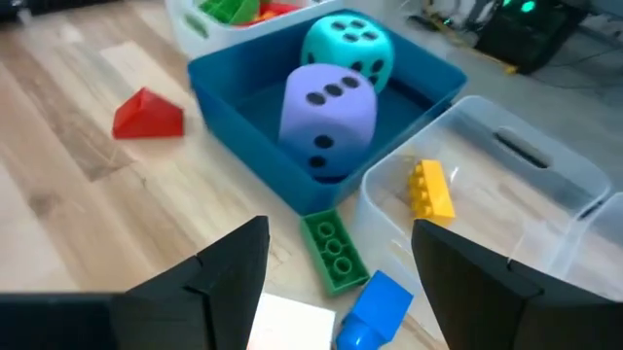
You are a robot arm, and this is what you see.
### the depth at the purple die seen at (325,119), in cm? Roughly is fine. Don't use digits.
twenty-six centimetres

### the depth at the white card, in cm? Roughly is fine. Don't use digits.
twenty-one centimetres

### the depth at the cyan die seen at (349,46), in cm? Roughly is fine. Don't use digits.
thirty-three centimetres

### the depth at the flat green studded brick seen at (333,251), in cm? Roughly is fine. Don't use digits.
twenty-six centimetres

### the depth at the red wedge-shaped brick seen at (147,114), in cm? Roughly is fine. Don't use digits.
twenty-nine centimetres

